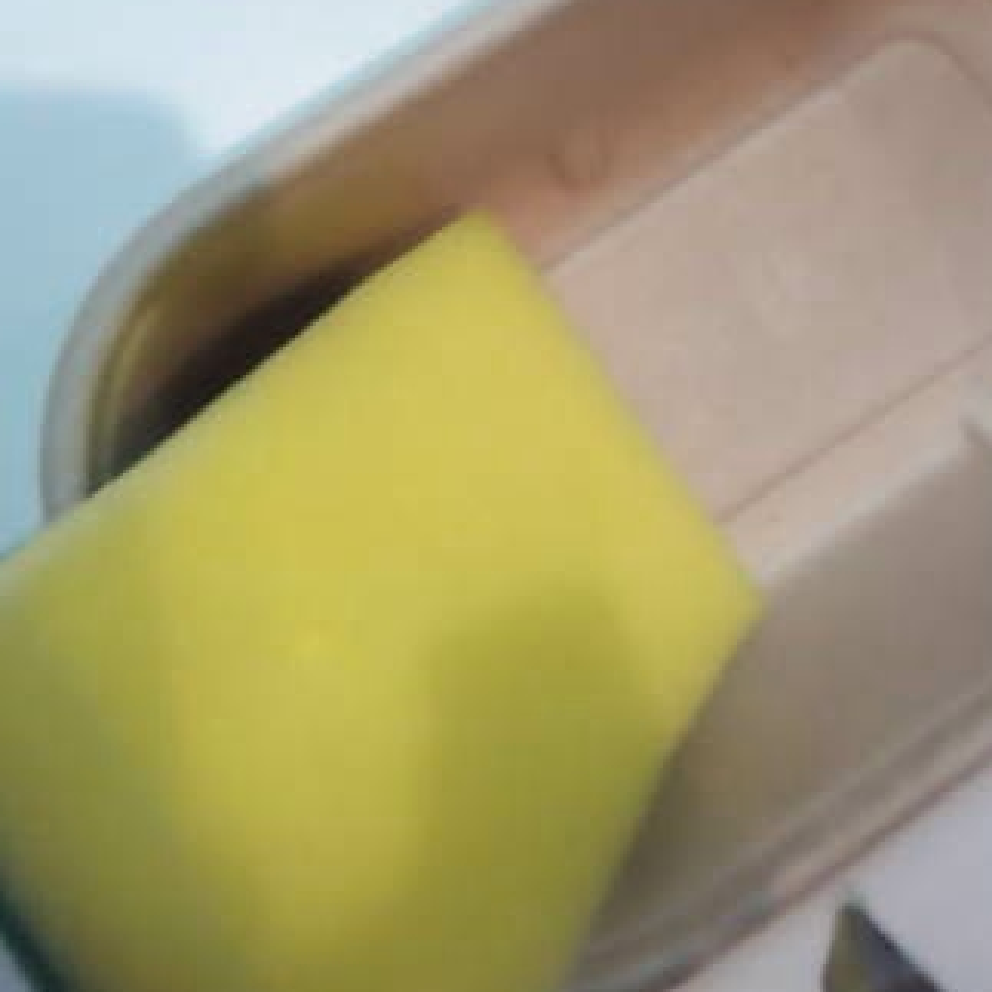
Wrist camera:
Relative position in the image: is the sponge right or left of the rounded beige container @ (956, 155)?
left

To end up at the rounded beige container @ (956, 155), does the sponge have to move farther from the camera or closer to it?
farther

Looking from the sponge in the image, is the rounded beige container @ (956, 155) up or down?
up

